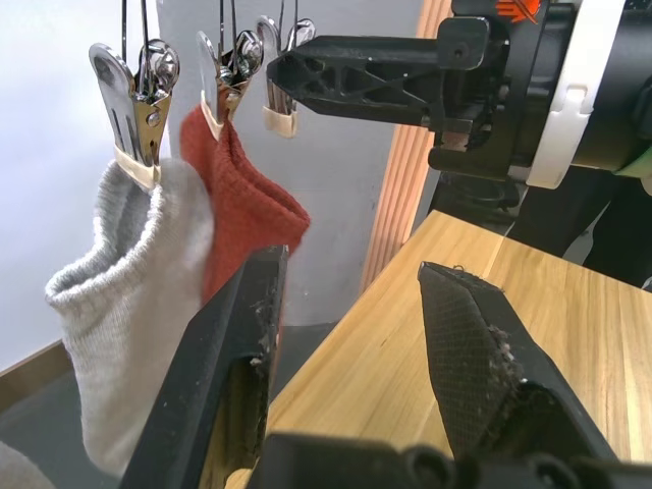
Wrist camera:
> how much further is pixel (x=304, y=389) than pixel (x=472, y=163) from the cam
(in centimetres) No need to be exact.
17 cm
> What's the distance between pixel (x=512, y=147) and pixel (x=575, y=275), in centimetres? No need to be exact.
36 cm
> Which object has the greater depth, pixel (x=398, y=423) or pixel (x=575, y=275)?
Pixel (x=575, y=275)
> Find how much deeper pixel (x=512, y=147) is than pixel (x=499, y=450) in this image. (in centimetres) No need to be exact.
6 cm
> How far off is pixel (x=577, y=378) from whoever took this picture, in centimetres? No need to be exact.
31 cm
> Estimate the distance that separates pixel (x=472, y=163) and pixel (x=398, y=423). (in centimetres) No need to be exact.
21 cm
